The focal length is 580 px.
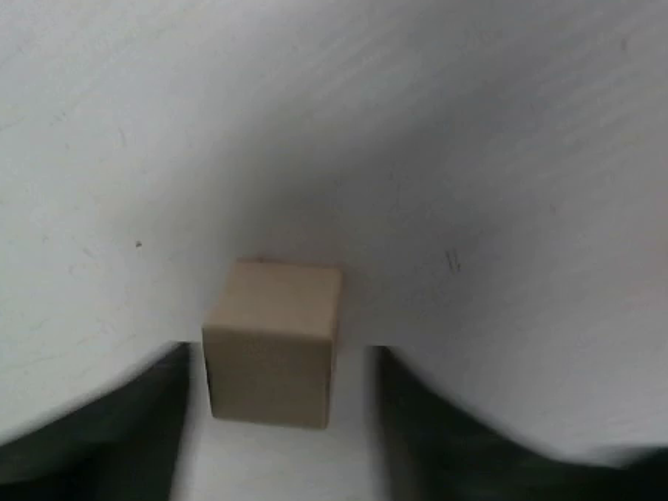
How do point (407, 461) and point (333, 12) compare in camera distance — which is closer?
point (407, 461)

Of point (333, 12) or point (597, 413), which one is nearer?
point (333, 12)

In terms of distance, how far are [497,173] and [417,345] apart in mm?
52

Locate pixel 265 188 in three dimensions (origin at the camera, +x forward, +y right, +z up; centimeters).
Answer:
(14.2, -1.7, 1.5)

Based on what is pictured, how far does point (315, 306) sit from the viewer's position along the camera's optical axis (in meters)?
0.13

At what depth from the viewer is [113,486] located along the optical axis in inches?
3.06

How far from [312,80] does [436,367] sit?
0.09 metres

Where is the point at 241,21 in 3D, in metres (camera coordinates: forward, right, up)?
(0.124, -0.019, 0.048)

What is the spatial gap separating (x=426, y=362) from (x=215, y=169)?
0.08 m

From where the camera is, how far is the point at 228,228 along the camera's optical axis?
0.15 metres

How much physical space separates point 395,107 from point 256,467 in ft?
0.42

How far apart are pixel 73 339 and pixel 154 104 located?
81 millimetres

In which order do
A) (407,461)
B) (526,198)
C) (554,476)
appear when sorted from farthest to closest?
(526,198) → (407,461) → (554,476)

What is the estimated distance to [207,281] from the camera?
156mm

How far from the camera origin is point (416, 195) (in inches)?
5.48

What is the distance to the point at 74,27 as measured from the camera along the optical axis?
127mm

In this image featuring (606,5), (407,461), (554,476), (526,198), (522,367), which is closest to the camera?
(554,476)

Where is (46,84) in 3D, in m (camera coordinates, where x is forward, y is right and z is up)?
(0.133, -0.067, 0.038)

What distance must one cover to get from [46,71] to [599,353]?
15.5 cm

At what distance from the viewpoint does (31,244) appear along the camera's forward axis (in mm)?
155

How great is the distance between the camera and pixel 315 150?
0.14 metres

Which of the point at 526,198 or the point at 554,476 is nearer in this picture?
the point at 554,476

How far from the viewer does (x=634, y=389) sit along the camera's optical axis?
6.37 inches
